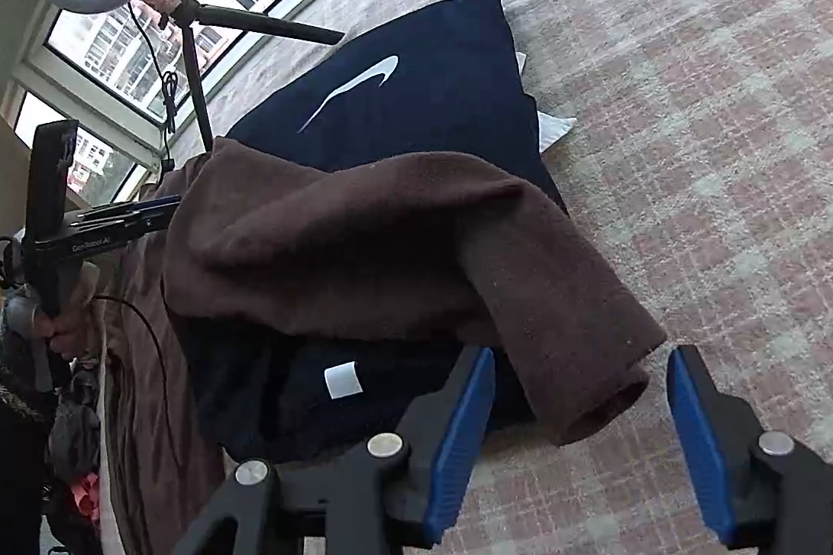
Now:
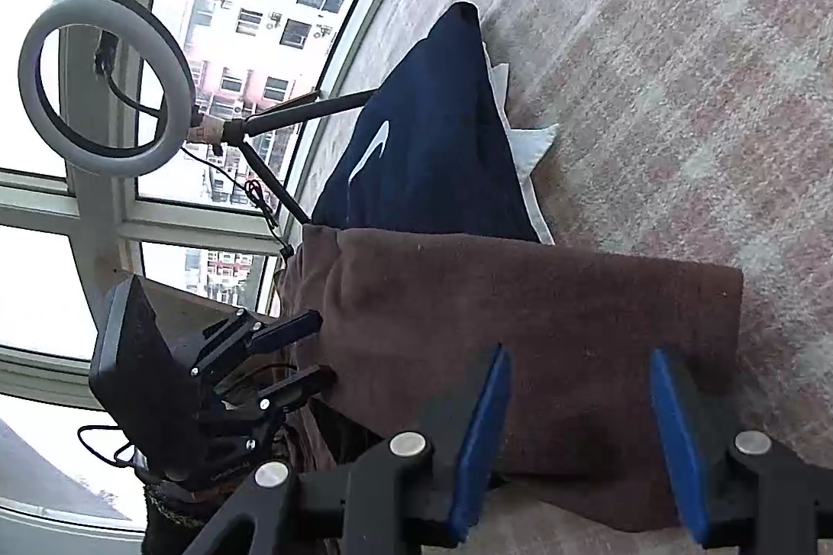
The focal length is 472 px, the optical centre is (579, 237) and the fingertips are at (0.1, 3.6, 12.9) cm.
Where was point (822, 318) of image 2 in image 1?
[795, 315]
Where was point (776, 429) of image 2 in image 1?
[747, 399]
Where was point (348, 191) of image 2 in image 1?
[321, 110]
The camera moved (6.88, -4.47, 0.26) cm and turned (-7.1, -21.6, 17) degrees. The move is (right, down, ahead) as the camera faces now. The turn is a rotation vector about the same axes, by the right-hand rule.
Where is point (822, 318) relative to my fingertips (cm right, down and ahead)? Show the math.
In image 1: (795, 315)
Lens distortion: noticeable, but triangulation still works here
With the camera's turn undone = (795, 315) rotated by (7.1, 21.6, -17) degrees = (1076, 152)
Parallax in x = 1076 - 822 = 254 px
Pixels from centre = 1076 - 579 = 497 px
Depth = (focal length · move right - pixels from centre · move ahead) / parallax = (472 · 6.88 - 497 · 0.26) / 254 = (3247.36 - 129.22) / 254 = 3118.14 / 254 = 12.3 cm
Right of the camera ≈ 7.1 cm
Down from the camera ≈ 2.4 cm
Offset = (right, down, depth) - fingertips = (7.1, 2.4, 12.3) - (0.1, 3.6, 12.9) = (7.0, -1.2, -0.6) cm
Between the fingers? no
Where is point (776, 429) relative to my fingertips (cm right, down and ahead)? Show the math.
In image 1: (747, 399)
Lens distortion: noticeable, but triangulation still works here
With the camera's turn undone = (747, 399) rotated by (7.1, 21.6, -17) degrees = (1025, 271)
Parallax in x = 1025 - 776 = 249 px
Pixels from centre = 1025 - 579 = 446 px
Depth = (focal length · move right - pixels from centre · move ahead) / parallax = (472 · 6.88 - 446 · 0.26) / 249 = (3247.36 - 115.96) / 249 = 3131.4 / 249 = 12.6 cm
Right of the camera ≈ 6.0 cm
Down from the camera ≈ 5.8 cm
Offset = (right, down, depth) - fingertips = (6.0, 5.8, 12.6) - (0.1, 3.6, 12.9) = (5.9, 2.2, -0.3) cm
Between the fingers? no
